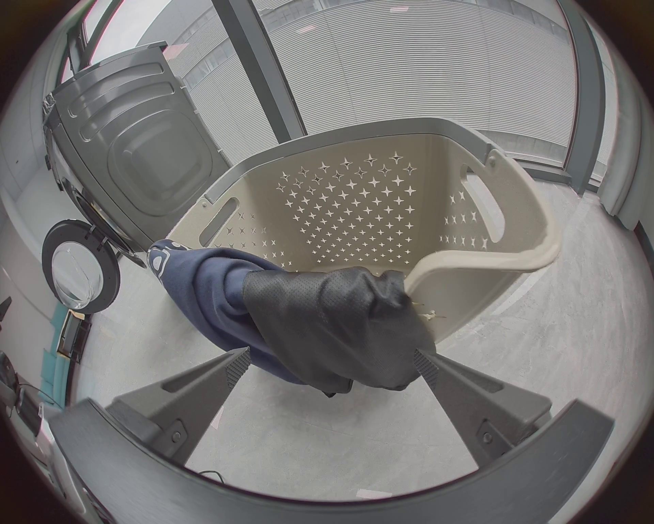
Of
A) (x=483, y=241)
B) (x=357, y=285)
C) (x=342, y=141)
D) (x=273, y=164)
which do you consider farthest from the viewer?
(x=273, y=164)

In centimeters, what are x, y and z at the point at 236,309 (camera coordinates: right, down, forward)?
(-7.1, 3.8, 12.8)

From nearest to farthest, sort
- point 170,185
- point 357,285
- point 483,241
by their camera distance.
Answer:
point 357,285 → point 483,241 → point 170,185

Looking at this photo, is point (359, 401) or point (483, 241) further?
point (359, 401)

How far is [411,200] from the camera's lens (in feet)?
0.928

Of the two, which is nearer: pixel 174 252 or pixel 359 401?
pixel 174 252

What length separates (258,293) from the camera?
118 mm

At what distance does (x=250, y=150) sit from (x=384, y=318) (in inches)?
43.06

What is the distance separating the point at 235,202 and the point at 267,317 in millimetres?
262

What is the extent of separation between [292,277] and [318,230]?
306mm

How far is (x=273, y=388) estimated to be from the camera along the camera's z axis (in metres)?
0.355

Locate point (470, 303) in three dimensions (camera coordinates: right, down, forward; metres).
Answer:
(0.083, 0.024, 0.084)

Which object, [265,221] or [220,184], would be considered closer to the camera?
[220,184]

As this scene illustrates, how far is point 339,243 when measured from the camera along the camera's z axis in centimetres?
43.2

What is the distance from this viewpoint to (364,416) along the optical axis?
0.898 feet

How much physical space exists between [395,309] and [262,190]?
1.101 feet

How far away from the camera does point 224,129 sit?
0.740 m

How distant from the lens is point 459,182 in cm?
17.6

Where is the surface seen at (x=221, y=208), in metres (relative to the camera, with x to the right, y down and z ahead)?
(-0.183, -0.092, 0.271)

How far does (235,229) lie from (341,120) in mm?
722

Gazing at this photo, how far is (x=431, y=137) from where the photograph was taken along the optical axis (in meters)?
0.189

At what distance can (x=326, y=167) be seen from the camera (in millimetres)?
282

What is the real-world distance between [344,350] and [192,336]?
2.216 ft
